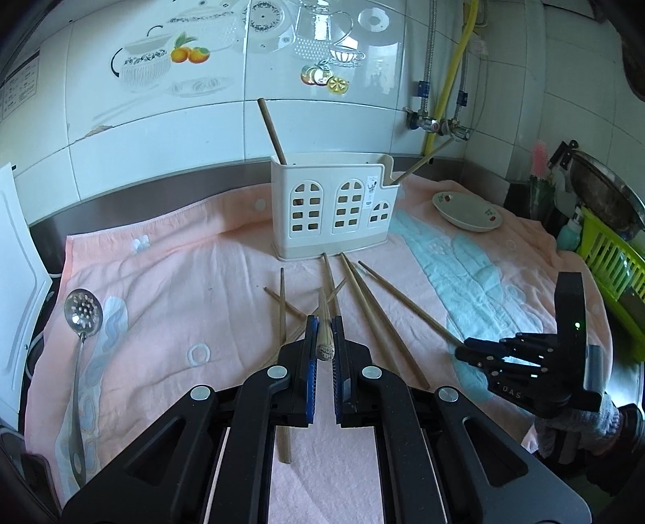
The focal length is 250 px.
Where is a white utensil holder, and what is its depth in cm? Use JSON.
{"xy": [335, 210], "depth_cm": 33.8}
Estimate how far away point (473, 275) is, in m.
0.369
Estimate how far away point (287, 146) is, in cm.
42.4
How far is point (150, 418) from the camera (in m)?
0.152
